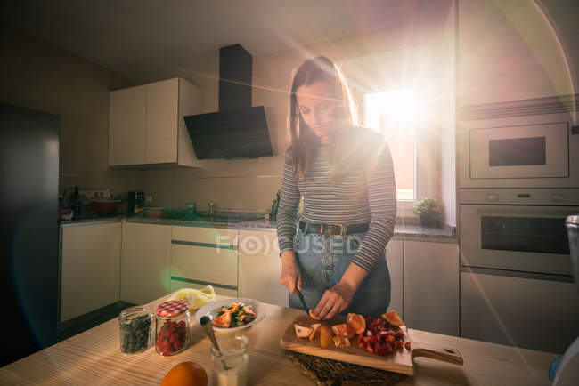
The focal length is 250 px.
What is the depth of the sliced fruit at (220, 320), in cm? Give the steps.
Opposite edges: (212, 320), (231, 320)
Physical size across the view ≈ 5.4 cm
Apparent size = 231 - 212 = 19 px
Depth = focal length * physical size / apparent size = 250 * 5.4 / 19 = 71.1 cm
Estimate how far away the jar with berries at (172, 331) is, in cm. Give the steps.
Opposite edges: (172, 299), (171, 355)
Physical size across the view ≈ 13.6 cm
Apparent size = sqrt((172 - 171)^2 + (355 - 299)^2) = 56 px
Depth = focal length * physical size / apparent size = 250 * 13.6 / 56 = 60.7 cm
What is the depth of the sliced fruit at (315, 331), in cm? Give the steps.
Opposite edges: (316, 323), (313, 340)
Physical size across the view ≈ 4.1 cm
Apparent size = sqrt((316 - 313)^2 + (340 - 323)^2) = 17 px
Depth = focal length * physical size / apparent size = 250 * 4.1 / 17 = 60.3 cm
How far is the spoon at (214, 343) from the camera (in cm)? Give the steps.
Opposite edges: (202, 316), (228, 368)
Physical size across the view ≈ 11.9 cm
Apparent size = sqrt((228 - 202)^2 + (368 - 316)^2) = 58 px
Depth = focal length * physical size / apparent size = 250 * 11.9 / 58 = 51.3 cm
